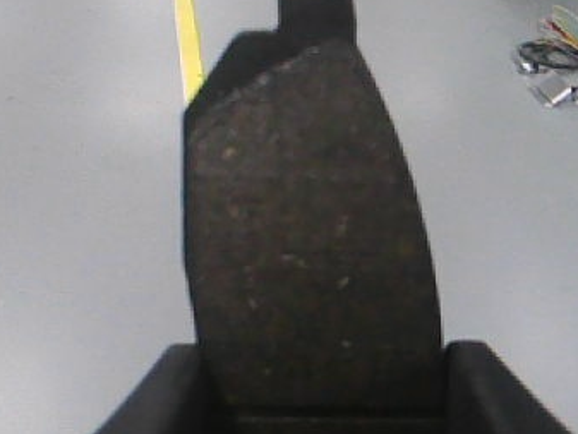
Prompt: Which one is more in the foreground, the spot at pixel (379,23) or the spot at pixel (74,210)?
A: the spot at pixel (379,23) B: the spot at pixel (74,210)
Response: B: the spot at pixel (74,210)

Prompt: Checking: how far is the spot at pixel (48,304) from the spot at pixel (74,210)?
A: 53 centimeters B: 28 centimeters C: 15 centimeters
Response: B: 28 centimeters

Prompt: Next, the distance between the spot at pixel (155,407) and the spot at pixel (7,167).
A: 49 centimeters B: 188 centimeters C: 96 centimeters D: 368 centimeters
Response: B: 188 centimeters

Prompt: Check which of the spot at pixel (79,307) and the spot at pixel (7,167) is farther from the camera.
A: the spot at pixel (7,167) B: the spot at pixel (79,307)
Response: A: the spot at pixel (7,167)

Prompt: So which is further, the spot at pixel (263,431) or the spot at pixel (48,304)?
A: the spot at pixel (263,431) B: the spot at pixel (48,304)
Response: B: the spot at pixel (48,304)

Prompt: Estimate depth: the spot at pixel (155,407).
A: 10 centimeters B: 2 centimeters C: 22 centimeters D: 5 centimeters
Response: A: 10 centimeters

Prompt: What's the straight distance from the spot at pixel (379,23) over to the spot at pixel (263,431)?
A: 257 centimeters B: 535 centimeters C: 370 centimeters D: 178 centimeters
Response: A: 257 centimeters

